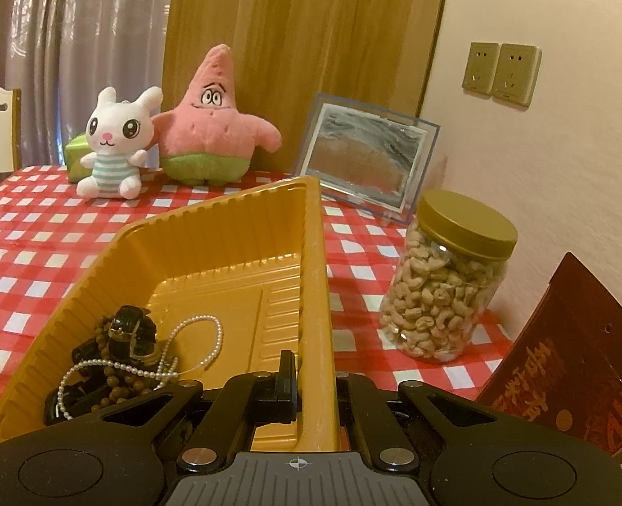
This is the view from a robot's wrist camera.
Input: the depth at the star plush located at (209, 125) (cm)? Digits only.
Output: 47.0
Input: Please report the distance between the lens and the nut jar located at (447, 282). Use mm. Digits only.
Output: 257
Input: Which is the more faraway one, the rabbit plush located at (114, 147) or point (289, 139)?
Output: point (289, 139)
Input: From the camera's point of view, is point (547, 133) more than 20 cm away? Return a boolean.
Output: True
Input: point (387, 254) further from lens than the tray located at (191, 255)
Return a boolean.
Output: True
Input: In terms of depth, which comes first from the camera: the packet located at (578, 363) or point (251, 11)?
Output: packet located at (578, 363)
